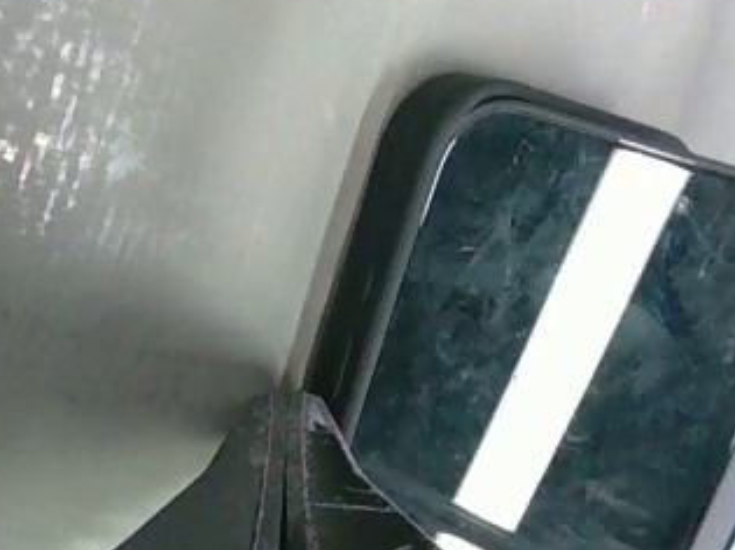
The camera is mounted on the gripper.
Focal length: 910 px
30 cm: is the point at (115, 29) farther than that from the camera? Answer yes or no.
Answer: no
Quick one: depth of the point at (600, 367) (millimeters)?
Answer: Depth: 176 mm.
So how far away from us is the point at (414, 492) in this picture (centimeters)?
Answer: It's 16.3 cm away.
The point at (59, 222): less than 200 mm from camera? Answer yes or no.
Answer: yes
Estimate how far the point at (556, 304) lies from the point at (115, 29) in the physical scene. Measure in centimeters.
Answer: About 9.1 cm apart.
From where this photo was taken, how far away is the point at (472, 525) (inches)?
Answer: The camera is 6.8 in from the point at (472, 525).
